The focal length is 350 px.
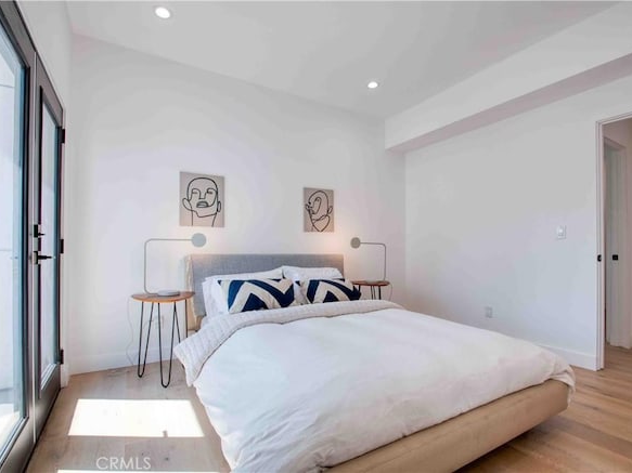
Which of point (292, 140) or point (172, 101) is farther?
point (292, 140)

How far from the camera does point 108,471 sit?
1.56 m

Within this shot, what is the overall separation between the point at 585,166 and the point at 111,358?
4295 millimetres

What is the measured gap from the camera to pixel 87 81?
9.30 feet

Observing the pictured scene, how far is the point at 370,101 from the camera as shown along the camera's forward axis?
12.8 feet

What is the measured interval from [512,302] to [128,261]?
3.61m

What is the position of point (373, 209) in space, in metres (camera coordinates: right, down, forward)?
(0.73, -0.34, 4.33)

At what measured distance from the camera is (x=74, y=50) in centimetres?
279

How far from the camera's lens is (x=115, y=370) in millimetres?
2834

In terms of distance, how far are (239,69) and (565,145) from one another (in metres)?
3.05

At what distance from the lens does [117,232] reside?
115 inches

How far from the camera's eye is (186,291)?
300 cm

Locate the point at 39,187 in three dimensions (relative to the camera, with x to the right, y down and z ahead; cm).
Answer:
(-149, -26, 190)

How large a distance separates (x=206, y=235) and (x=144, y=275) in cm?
62

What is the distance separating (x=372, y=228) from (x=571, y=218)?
80.0 inches

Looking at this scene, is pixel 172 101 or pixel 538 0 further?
pixel 172 101

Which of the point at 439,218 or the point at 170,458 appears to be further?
the point at 439,218

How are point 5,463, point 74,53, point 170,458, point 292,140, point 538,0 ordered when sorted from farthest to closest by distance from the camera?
1. point 292,140
2. point 74,53
3. point 538,0
4. point 170,458
5. point 5,463

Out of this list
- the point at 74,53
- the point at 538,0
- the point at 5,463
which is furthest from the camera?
the point at 74,53

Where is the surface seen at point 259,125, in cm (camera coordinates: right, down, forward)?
(-58, -115, 357)

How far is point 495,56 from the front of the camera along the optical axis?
2.98 metres

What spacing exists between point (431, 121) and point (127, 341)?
12.1ft

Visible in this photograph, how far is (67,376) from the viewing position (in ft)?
8.37
